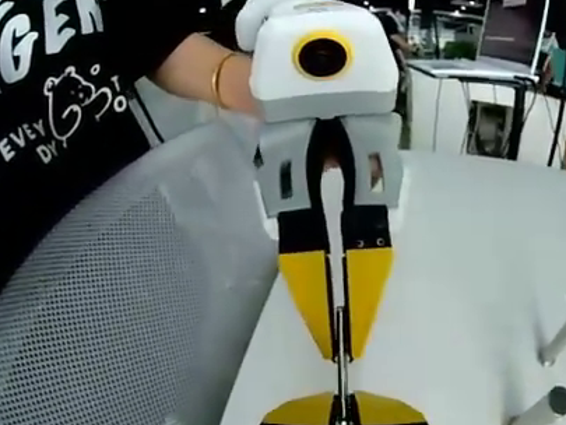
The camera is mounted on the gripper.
Input: How far does the camera sit from pixel [498, 415] (mm)? A rough figure will do. Digits only.
Output: 129
Input: In this picture, how far from the camera is pixel [364, 11] (mm)? A rough figure will do. Digits only.
Output: 109
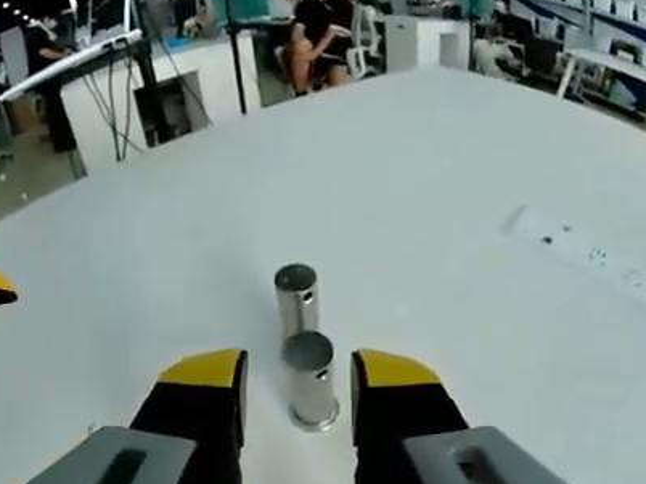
Input: How far does the camera sit from pixel [66, 159] (mm)? A rough figure will do. Digits only.
Output: 2333
Input: In this picture, how far from the camera is pixel [539, 319] (mm)? A rough figure will do. Digits only.
Output: 195
